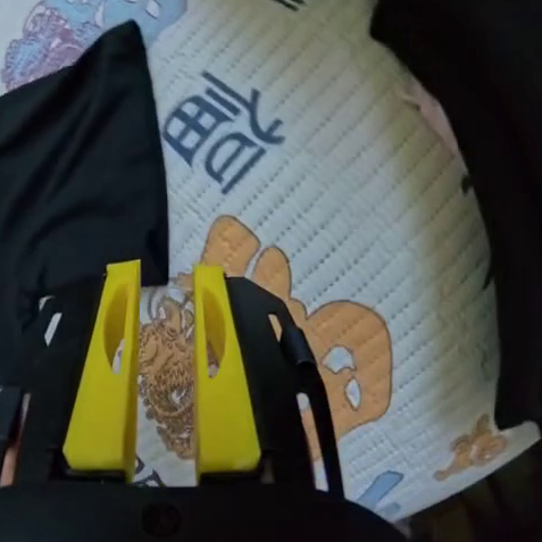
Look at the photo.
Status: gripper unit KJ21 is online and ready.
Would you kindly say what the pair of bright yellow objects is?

They are the fingers of the gripper.

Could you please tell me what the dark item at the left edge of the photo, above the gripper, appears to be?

Black cloth

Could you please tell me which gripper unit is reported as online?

KJ21

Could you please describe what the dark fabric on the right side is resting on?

The dark fabric is lying on a pale quilted cover with printed designs.

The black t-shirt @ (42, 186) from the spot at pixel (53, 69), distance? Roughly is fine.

The distance is about 11 cm.

